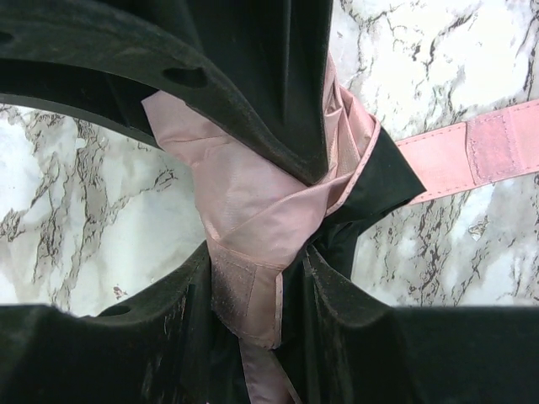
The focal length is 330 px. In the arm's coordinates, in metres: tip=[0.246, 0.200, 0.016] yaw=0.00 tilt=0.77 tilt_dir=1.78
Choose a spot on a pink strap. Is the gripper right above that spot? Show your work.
Pink strap: at (493, 147)
Going straight down, the gripper lands at: (258, 247)
Gap right in the picture ≈ 0.101 m
Gap up in the picture ≈ 0.044 m
Picture right, in the arm's axes = (cos(yaw), sin(yaw)) = (cos(0.00), sin(0.00)) = (1.000, 0.000)
Picture up, in the arm's axes = (-sin(yaw), cos(yaw)) = (0.000, 1.000)
Move = gap right × picture right + gap up × picture up = 0.101 × (1.000, 0.000) + 0.044 × (0.000, 1.000) = (0.101, 0.044) m
Target = tip + move = (0.246, 0.200) + (0.101, 0.044) = (0.347, 0.244) m
Distance to move = √(0.101² + 0.044²) = 0.110 m
Lined up (within 0.02 m)? 0.110 ≥ 0.02, so no
